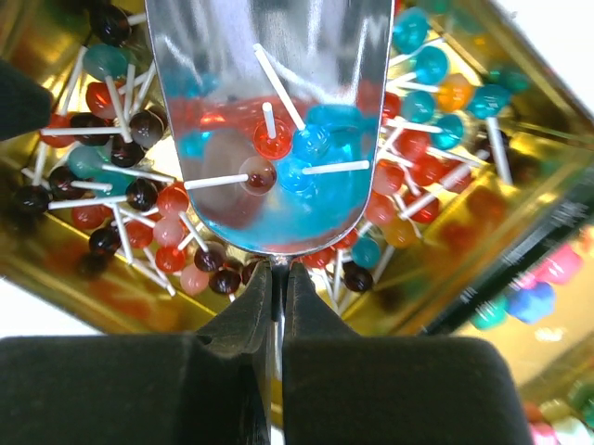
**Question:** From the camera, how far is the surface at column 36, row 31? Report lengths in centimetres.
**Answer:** About 12.2 cm.

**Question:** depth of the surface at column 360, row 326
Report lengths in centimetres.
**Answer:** About 18.0 cm.

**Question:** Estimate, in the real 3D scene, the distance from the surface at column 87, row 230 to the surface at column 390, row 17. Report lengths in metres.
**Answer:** About 0.160 m.

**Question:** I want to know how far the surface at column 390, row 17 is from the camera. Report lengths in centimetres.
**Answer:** About 10.1 cm.

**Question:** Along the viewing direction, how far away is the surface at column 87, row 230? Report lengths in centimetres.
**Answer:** About 17.5 cm.

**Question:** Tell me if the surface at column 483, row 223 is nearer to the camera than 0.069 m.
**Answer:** No.

